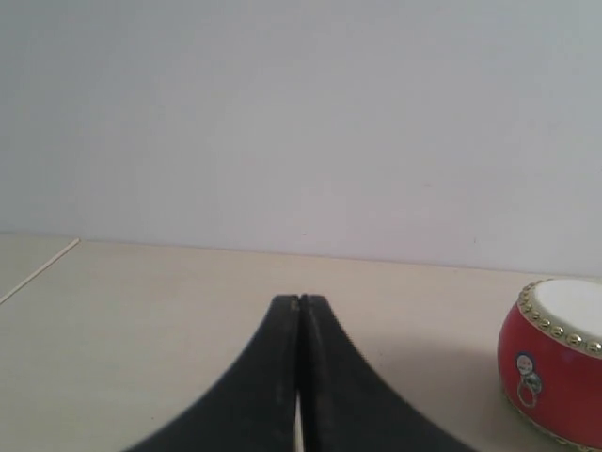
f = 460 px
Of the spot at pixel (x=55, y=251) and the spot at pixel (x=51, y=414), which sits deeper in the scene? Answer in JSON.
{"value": "spot at pixel (x=55, y=251)"}
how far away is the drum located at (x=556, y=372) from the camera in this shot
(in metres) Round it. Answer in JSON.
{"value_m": 0.33}
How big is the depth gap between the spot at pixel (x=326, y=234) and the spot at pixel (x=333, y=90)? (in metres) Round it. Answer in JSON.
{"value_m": 0.08}
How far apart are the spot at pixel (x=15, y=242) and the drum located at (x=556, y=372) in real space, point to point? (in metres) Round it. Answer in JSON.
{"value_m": 0.67}
